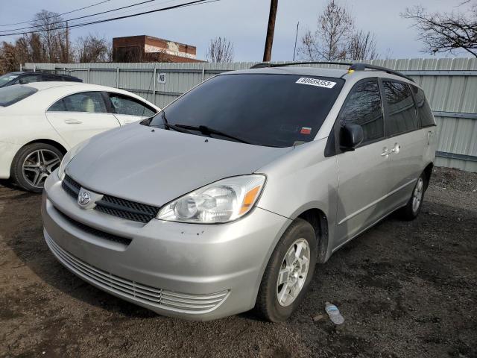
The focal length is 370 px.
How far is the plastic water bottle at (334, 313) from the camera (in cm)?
268.6
